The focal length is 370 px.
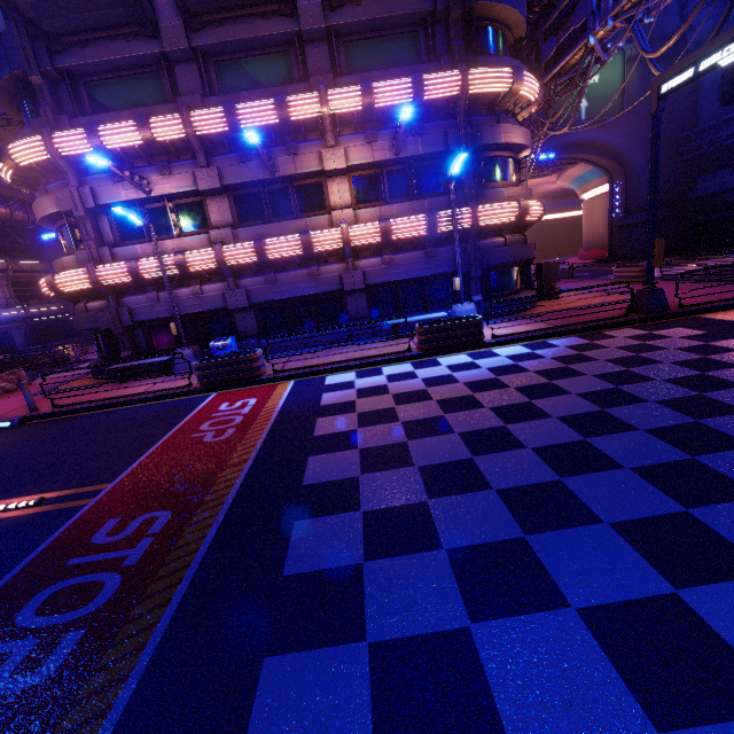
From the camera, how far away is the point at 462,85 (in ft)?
43.9

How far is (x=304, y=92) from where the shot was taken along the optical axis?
13.9 metres

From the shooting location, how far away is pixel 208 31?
1332 cm

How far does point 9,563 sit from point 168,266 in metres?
11.9

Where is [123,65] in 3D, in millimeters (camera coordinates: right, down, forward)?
(-9141, -11292, 13766)

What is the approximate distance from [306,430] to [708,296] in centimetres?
1612

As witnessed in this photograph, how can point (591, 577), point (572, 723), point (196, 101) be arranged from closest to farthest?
1. point (572, 723)
2. point (591, 577)
3. point (196, 101)

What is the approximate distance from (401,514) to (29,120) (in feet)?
68.5

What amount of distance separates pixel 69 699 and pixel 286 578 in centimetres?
194

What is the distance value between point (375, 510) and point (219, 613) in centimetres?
209

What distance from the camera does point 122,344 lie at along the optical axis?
1577 centimetres

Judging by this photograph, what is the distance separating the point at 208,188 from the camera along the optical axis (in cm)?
1445

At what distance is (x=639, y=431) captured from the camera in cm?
582

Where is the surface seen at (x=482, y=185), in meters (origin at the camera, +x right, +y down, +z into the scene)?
(4.88, -7.69, 15.52)

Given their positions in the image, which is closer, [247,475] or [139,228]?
[247,475]

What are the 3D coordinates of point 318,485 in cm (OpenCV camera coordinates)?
(-76, 186, 574)

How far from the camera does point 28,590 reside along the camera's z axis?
448 centimetres

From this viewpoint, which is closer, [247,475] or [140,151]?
[247,475]

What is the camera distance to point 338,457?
655 centimetres

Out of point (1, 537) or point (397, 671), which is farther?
point (1, 537)

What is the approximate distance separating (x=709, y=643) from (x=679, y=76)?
1445 centimetres

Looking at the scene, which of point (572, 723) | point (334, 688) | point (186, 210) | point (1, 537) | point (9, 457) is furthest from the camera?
point (186, 210)

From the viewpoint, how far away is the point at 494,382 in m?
9.02
